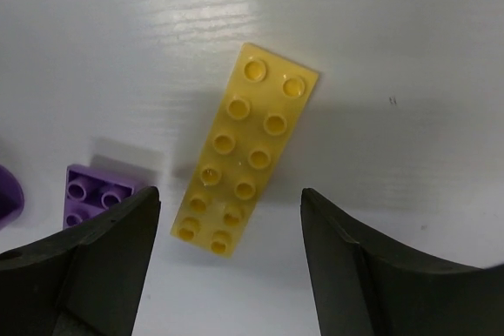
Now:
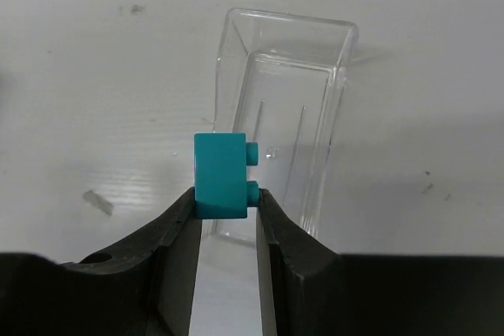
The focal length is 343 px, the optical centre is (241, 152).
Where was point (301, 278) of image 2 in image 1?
on the gripper
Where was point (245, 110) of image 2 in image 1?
out of view
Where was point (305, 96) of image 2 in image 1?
out of view
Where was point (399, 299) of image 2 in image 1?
on the gripper
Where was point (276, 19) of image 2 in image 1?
out of view
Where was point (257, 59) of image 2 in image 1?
out of view
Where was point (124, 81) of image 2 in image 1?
out of view
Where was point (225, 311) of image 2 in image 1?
out of view
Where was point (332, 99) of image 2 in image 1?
out of view
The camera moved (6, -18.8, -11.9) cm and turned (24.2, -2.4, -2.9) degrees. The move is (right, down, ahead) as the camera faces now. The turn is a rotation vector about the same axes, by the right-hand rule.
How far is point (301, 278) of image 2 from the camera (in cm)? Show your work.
Same point in image 1: it moves with the camera, so can't triangulate
Depth: about 4.4 cm
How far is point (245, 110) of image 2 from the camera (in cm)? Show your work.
Same point in image 1: out of view, so can't triangulate
Depth: about 27.3 cm
